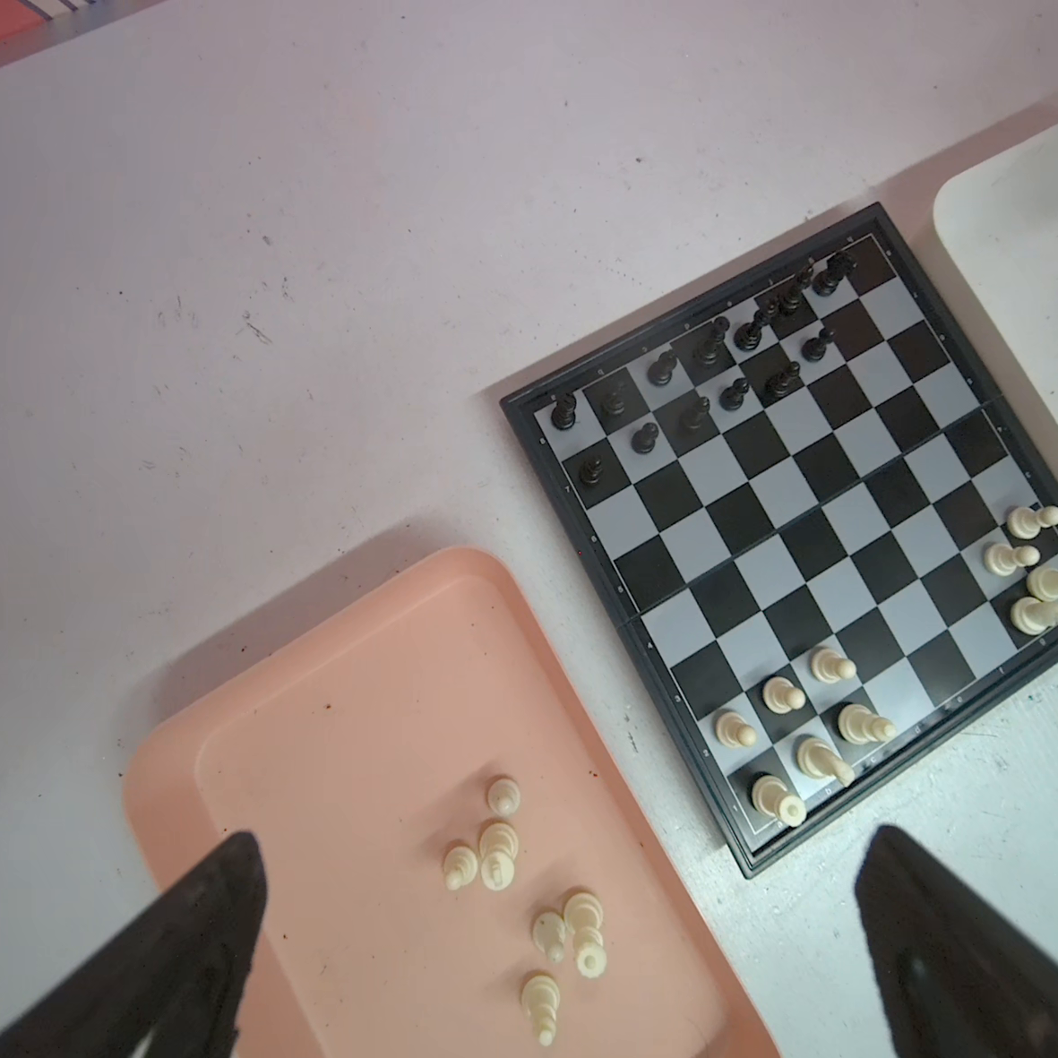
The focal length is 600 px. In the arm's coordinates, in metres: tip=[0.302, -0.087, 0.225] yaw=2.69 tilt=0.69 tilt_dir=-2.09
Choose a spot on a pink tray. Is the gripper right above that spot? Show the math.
Pink tray: at (347, 752)
Going straight down, the gripper lands at: (525, 740)
Gap right in the picture ≈ -0.088 m
Gap up in the picture ≈ -0.005 m
Picture right, in the arm's axes = (cos(yaw), sin(yaw)) = (cos(2.69), sin(2.69)) = (-0.900, 0.436)
Picture up, in the arm's axes = (-sin(yaw), cos(yaw)) = (-0.436, -0.900)
Move = gap right × picture right + gap up × picture up = -0.088 × (-0.900, 0.436) + (-0.005) × (-0.436, -0.900) = (0.081, -0.034) m
Target = tip + move = (0.302, -0.087) + (0.081, -0.034) = (0.383, -0.121) m
Length of the move = √(0.081² + (-0.034)²) = 0.088 m
Lined up (within 0.02 m)? 0.088 ≥ 0.02, so no
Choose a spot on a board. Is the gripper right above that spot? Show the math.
Board: at (806, 517)
Going straight down, the gripper lands at: (525, 740)
Gap right in the picture ≈ 0.145 m
Gap up in the picture ≈ 0.104 m
Picture right, in the arm's axes = (cos(yaw), sin(yaw)) = (cos(2.69), sin(2.69)) = (-0.900, 0.436)
Picture up, in the arm's axes = (-sin(yaw), cos(yaw)) = (-0.436, -0.900)
Move = gap right × picture right + gap up × picture up = 0.145 × (-0.900, 0.436) + 0.104 × (-0.436, -0.900) = (-0.176, -0.030) m
Target = tip + move = (0.302, -0.087) + (-0.176, -0.030) = (0.126, -0.117) m
Length of the move = √((-0.176)² + (-0.030)²) = 0.179 m
Lined up (within 0.02 m)? 0.179 ≥ 0.02, so no
